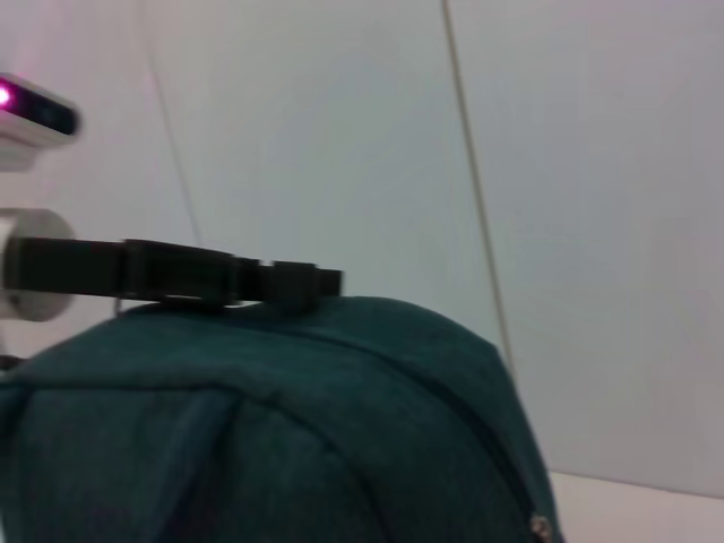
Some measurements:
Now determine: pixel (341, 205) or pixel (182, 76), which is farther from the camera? Looks like pixel (182, 76).
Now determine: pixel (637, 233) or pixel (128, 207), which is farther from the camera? Looks like pixel (128, 207).
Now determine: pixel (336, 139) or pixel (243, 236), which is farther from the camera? Looks like pixel (243, 236).
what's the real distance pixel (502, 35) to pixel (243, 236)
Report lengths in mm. Roughly 317 mm.
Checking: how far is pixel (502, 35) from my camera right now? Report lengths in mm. That's 406 mm.
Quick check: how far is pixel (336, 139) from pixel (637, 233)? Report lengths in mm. About 232 mm apart.
